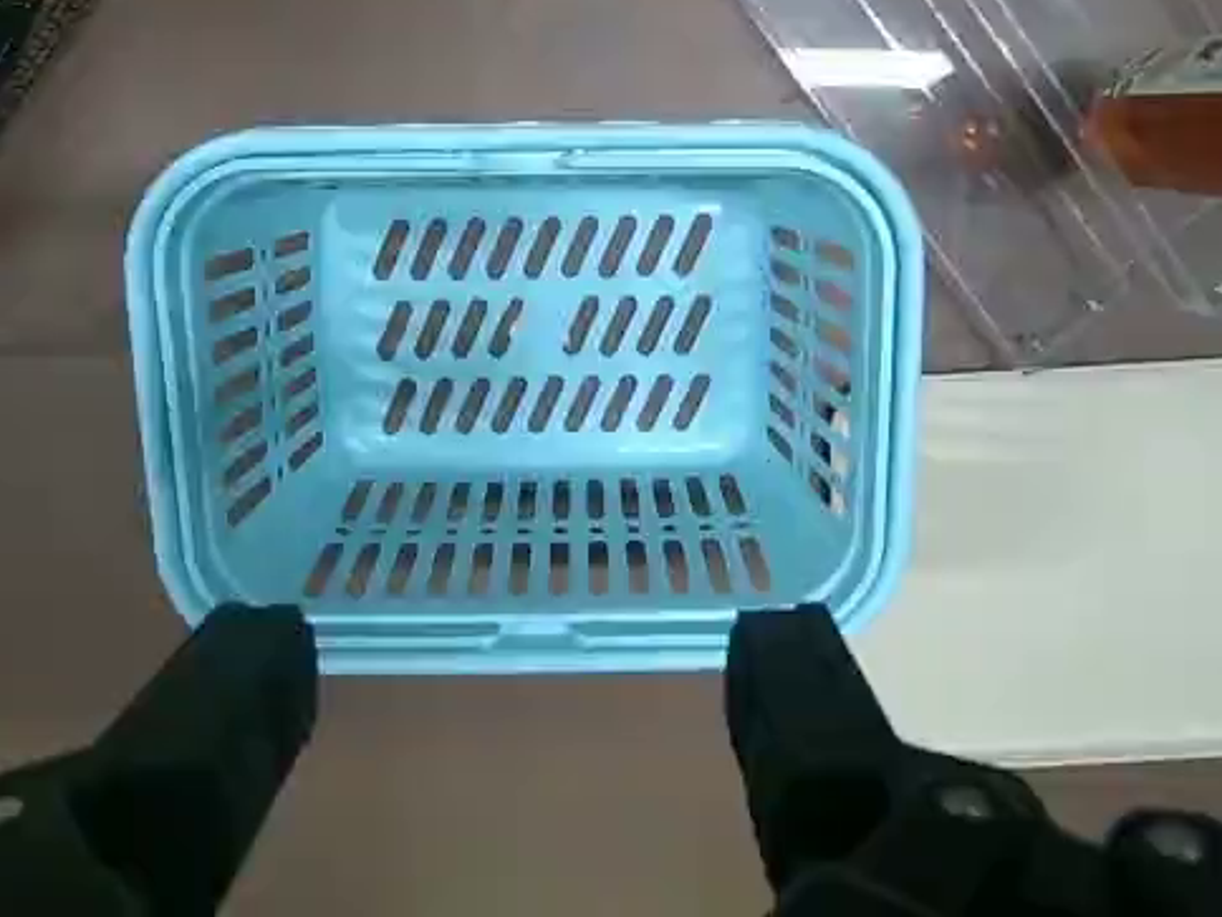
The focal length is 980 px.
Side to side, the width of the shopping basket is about 32.2 centimetres.
